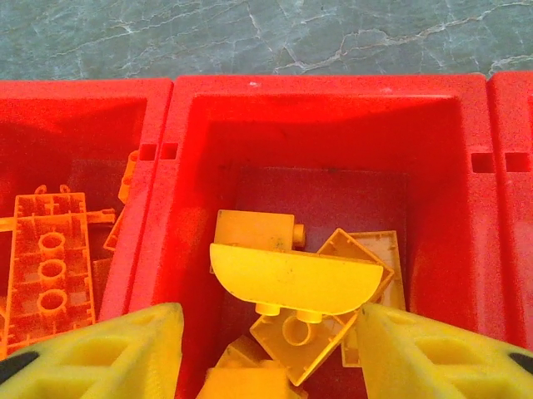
To be in line with the curved yellow plastic brick seen at (x=291, y=278), the fingertips should slide 7 millimeters to the right.
To be level with the curved yellow plastic brick seen at (x=291, y=278), the gripper must still advance 24 millimeters.
